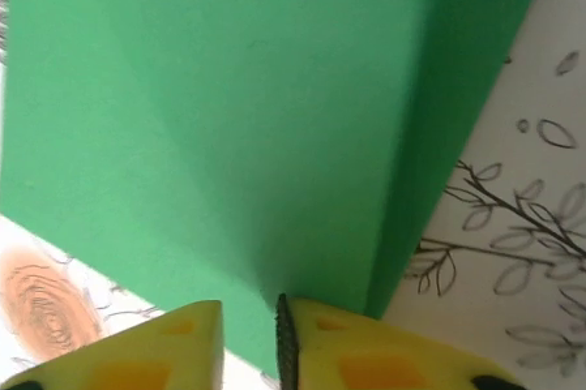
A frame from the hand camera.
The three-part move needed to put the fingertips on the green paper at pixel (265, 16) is 0.1 inches to the right, 2.1 inches up and 0.4 inches forward.
